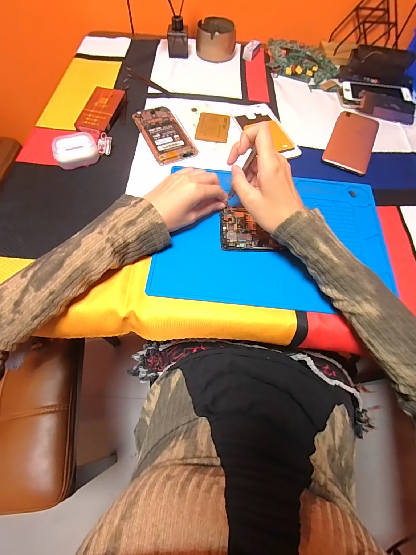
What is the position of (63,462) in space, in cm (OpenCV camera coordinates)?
(-27.9, 35.9, 51.6)

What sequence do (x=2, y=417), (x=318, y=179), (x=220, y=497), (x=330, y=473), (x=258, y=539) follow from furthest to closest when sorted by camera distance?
(x=2, y=417), (x=318, y=179), (x=330, y=473), (x=220, y=497), (x=258, y=539)

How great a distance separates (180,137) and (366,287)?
0.380 m

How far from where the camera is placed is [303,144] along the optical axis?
47.2cm

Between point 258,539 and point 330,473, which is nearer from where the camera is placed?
point 258,539

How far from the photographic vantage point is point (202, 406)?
1.072 feet

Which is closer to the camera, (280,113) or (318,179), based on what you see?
(318,179)

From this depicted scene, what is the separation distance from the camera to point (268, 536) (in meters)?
0.190

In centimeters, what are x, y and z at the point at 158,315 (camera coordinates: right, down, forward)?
(-6.0, 4.7, 32.6)

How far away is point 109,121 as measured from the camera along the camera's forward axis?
0.467 metres

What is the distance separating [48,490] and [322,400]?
0.521 meters

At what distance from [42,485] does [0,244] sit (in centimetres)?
45.0

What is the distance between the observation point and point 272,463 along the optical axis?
0.278 m

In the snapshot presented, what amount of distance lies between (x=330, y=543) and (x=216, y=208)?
1.162ft

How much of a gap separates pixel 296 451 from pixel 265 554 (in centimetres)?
13.6

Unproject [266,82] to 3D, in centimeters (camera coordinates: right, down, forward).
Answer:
(12.2, -40.6, 55.6)

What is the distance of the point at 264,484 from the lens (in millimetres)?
242

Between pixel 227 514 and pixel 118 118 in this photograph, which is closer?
pixel 227 514

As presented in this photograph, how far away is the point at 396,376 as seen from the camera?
28.8 centimetres

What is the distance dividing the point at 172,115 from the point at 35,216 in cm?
29.8

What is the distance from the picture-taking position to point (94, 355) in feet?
3.139

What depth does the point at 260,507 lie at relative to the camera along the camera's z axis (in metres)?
0.212

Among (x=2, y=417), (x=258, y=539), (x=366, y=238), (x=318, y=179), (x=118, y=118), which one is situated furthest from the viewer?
(x=2, y=417)
